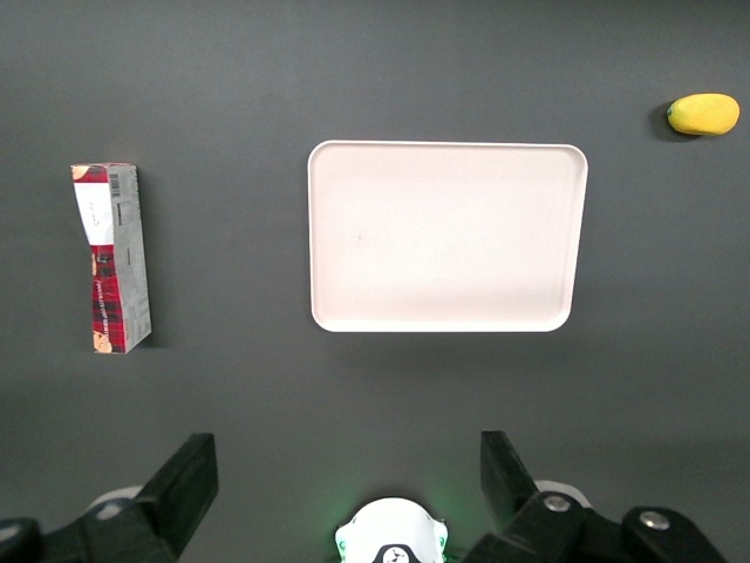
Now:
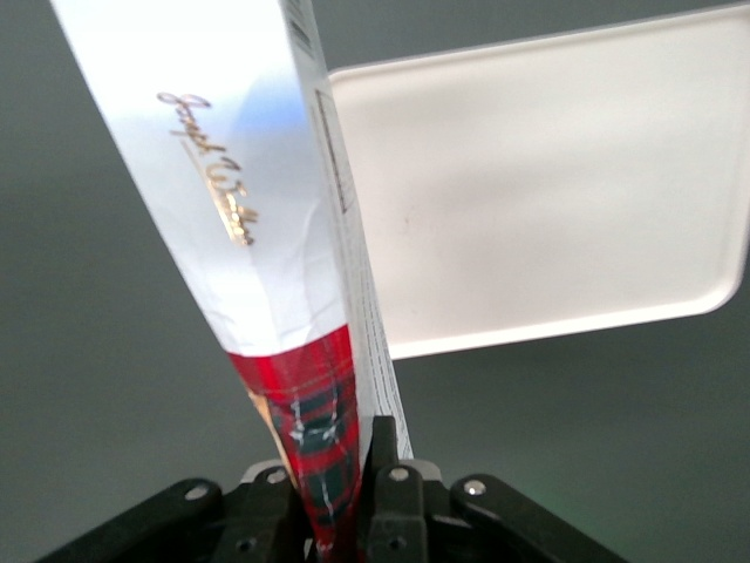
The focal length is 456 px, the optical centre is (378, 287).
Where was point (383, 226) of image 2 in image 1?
[347, 239]
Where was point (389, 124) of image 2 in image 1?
[359, 178]
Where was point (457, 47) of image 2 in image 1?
[403, 143]
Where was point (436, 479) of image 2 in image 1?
on the gripper
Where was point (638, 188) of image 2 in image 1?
[505, 240]
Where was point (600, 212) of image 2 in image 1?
[482, 252]
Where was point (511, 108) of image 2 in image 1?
[431, 181]
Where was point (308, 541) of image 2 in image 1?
on the gripper
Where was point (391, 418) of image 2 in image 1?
on the gripper
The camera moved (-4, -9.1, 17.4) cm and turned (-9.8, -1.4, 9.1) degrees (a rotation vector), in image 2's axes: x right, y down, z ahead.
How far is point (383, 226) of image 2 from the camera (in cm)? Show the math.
In image 1: (347, 239)
Lens distortion: small
Without the rotation = (347, 239) rotated by (9.8, 1.4, -9.1) degrees = (344, 163)
Disparity in y = 163 - 226 = -63 px
Pixels from centre = 163 - 287 = -124 px
Depth = (focal length * move down - pixels from centre * move ahead) / disparity = (456 * (-9.1) - (-124) * 17.4) / (-63) = (-4149.6 - (-2157.6)) / (-63) = -1992 / (-63) = 31.6 cm
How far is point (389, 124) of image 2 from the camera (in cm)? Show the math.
In image 1: (359, 178)
Lens distortion: small
Without the rotation = (359, 178) rotated by (9.8, 1.4, -9.1) degrees = (345, 96)
Disparity in x = 345 - 389 = -44 px
Pixels from centre = 345 - 378 = -33 px
Depth = (focal length * move right - pixels from centre * move ahead) / disparity = (456 * (-4) - (-33) * 17.4) / (-44) = (-1824 - (-574.2)) / (-44) = -1249.8 / (-44) = 28.4 cm
